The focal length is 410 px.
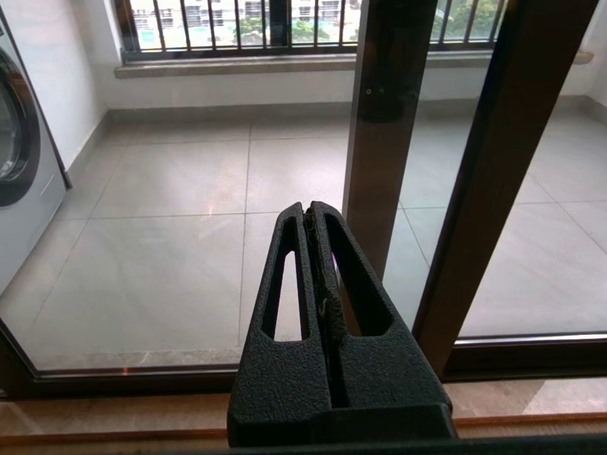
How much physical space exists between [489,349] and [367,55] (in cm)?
71.7

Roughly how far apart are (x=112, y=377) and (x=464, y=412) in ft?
2.715

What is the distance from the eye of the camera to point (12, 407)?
914mm

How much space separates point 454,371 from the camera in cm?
97.5

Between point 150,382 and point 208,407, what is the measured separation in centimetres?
15.0

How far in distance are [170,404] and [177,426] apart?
66 millimetres

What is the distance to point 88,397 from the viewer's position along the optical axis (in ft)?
3.100

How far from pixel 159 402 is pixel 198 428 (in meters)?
0.126

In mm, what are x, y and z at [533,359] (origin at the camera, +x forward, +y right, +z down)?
(951, 518, 300)

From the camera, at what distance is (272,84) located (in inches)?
79.74

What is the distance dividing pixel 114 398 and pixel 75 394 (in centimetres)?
11.1

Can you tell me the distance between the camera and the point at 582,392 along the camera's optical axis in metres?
0.991

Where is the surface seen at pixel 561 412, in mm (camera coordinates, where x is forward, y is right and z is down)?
(958, 584, 423)

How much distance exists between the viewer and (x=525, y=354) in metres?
0.938

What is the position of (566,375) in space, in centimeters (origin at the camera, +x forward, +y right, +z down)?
(99.4, 61.9, 34.9)

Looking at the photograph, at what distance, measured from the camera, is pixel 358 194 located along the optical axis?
648mm

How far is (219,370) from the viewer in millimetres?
918

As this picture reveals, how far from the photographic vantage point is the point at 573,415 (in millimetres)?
956
